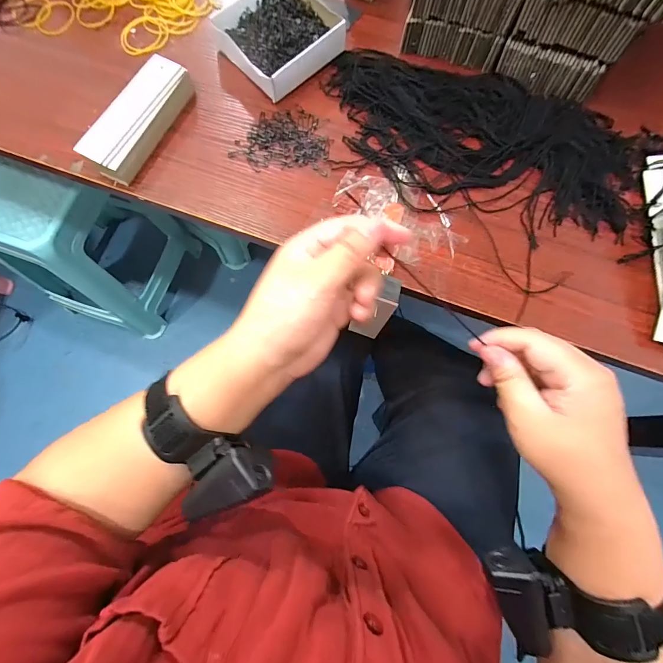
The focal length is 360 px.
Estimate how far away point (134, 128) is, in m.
0.33
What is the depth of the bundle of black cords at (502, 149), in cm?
32.8
